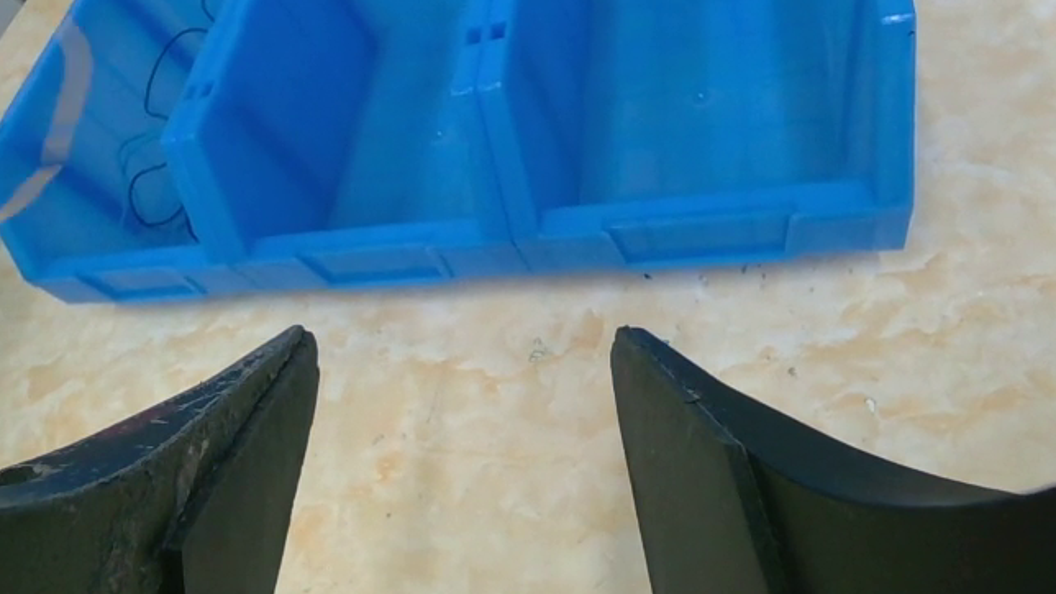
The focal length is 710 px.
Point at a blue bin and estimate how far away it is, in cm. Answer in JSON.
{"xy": [700, 51], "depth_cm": 39.3}
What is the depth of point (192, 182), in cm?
34.0
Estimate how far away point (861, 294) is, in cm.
29.4
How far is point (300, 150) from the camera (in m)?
0.403
